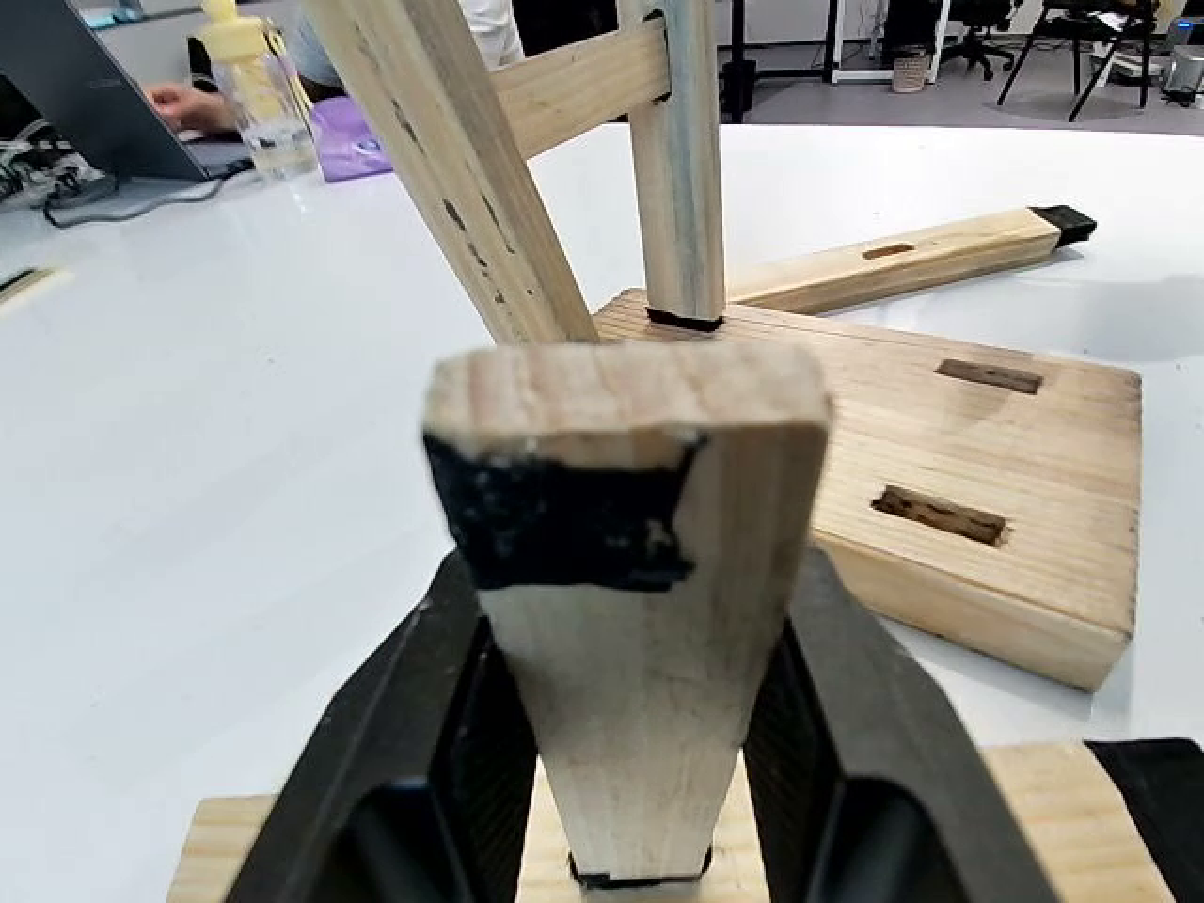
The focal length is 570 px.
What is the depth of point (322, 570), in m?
0.20
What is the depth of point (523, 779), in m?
0.07
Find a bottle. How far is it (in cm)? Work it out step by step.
Location: (253, 70)
Edge pixels: (226, 98), (293, 71)
Apparent size = sqrt((293 - 226)^2 + (98 - 71)^2) = 72 px
True size: about 7.6 cm
Distance from the camera = focal length * true size / apparent size = 570 * 7.6 / 72 = 60.2 cm
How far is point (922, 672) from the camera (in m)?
0.06
